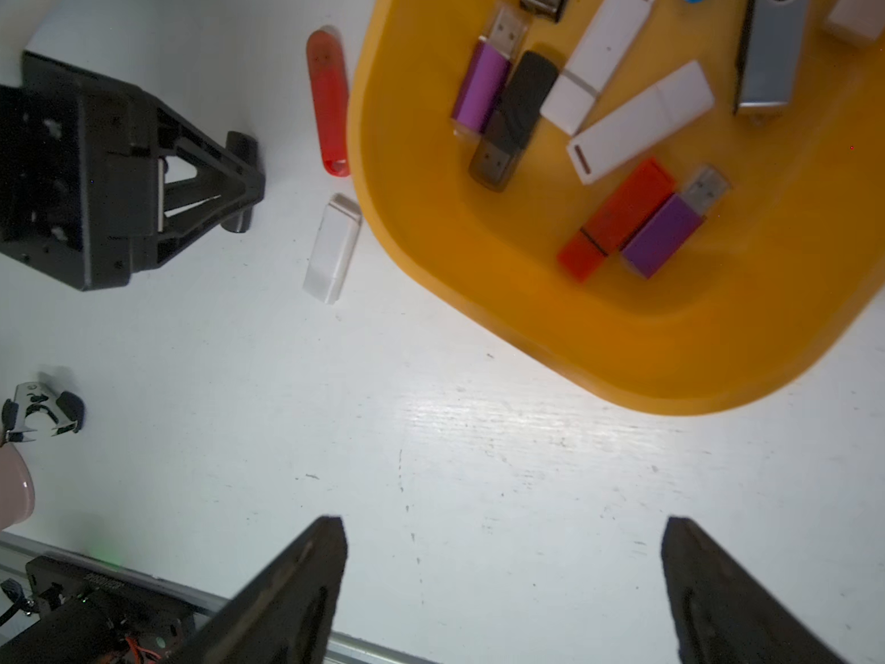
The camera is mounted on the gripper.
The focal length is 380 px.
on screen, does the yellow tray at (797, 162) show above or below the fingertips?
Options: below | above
above
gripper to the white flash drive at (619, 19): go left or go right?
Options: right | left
right
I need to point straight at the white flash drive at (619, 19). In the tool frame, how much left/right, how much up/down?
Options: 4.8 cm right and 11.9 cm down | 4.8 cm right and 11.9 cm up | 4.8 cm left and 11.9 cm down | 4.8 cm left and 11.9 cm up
4.8 cm right and 11.9 cm up
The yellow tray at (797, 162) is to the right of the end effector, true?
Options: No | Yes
Yes
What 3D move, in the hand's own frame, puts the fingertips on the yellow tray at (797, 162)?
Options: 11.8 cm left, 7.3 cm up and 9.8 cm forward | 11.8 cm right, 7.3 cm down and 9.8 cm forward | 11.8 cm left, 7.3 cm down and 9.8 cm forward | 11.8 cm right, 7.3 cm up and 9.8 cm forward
11.8 cm right, 7.3 cm up and 9.8 cm forward
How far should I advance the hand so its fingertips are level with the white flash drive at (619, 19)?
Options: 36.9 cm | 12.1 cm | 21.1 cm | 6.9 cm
12.1 cm
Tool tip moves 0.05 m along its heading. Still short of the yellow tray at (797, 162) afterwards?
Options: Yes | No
Yes
